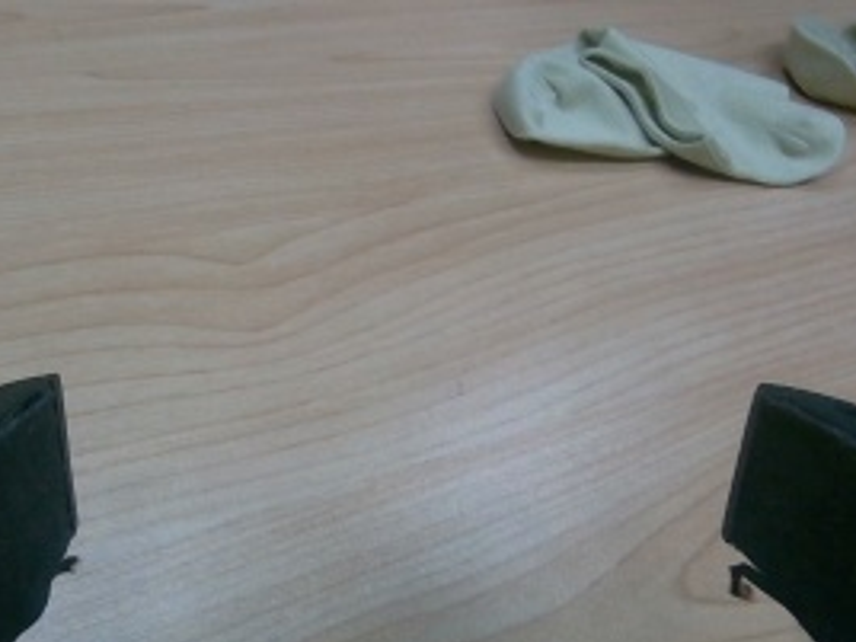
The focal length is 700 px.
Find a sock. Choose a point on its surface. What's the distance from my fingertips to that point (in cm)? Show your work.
Where the fingertips would meet: at (394, 429), depth ~ 11.4 cm
Sock: at (723, 119), depth ~ 25.5 cm
Forward = object depth - fingertip depth = 25.5 - 11.4 = 14.1 cm
Right of the fingertips ~ 13.4 cm
Down from the fingertips ~ -10.5 cm
Total distance = sqrt(forward**2 + right**2 + down**2) = sqrt(14.1**2 + 13.4**2 + (-10.5)**2) = 22.1 cm
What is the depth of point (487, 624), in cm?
12.7
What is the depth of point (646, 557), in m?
0.140
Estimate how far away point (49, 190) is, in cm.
19.8
